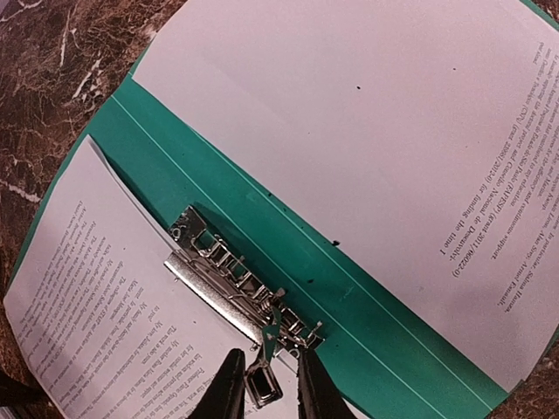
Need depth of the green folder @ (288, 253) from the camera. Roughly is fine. 14 cm
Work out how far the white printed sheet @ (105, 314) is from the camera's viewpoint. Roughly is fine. 16 cm
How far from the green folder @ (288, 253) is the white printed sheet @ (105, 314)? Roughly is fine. 13 cm
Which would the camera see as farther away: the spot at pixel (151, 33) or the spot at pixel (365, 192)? the spot at pixel (151, 33)
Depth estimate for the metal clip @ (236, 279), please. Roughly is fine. 14 cm
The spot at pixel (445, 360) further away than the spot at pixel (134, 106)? nope
